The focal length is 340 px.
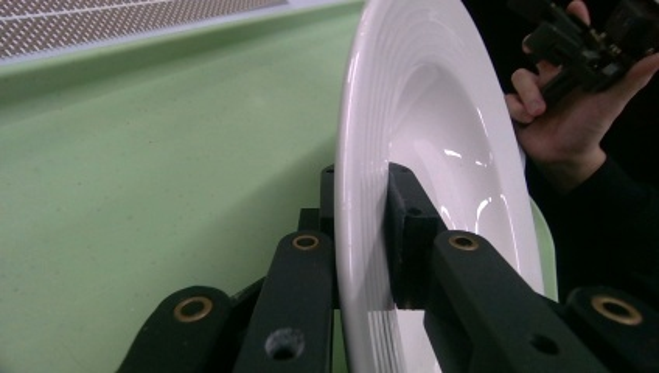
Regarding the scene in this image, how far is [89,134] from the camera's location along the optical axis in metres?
0.103

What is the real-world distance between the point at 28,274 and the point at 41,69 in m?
0.056

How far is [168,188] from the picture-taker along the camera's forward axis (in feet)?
0.367

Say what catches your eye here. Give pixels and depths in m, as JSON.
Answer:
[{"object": "green tray", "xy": [157, 193], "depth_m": 0.109}]

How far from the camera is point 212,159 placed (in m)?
0.127

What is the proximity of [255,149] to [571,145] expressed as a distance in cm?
38.4

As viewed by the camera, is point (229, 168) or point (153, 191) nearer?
point (153, 191)

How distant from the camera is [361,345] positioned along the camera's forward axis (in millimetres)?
70

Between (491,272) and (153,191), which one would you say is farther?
(153,191)

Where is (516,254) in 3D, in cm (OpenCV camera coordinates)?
(11.1, 4.0, 19.7)

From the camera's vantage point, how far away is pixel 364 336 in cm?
7.1

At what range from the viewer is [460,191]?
191 mm

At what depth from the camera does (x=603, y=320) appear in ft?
0.181

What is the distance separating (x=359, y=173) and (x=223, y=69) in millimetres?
101

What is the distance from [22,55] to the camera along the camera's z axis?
4.09 inches

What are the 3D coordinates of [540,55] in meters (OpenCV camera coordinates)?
(0.195, -0.120, 0.306)

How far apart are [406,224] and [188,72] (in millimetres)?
111

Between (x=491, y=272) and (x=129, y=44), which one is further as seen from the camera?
(x=129, y=44)
